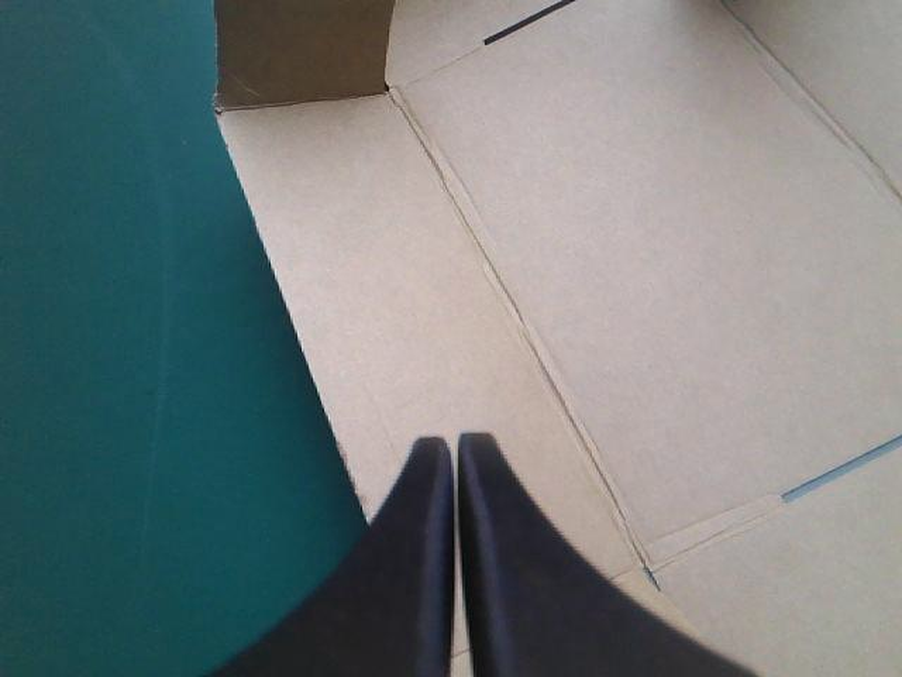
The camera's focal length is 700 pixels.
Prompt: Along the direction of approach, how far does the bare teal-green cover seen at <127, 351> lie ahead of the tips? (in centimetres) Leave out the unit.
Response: 23.8

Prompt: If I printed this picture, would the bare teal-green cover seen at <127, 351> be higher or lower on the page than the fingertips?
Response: higher

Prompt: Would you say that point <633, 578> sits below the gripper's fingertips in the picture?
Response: yes

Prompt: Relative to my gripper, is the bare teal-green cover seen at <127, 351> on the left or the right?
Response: left

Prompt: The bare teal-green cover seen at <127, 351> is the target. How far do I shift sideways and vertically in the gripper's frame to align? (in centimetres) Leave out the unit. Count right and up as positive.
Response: (-16.7, -8.4)

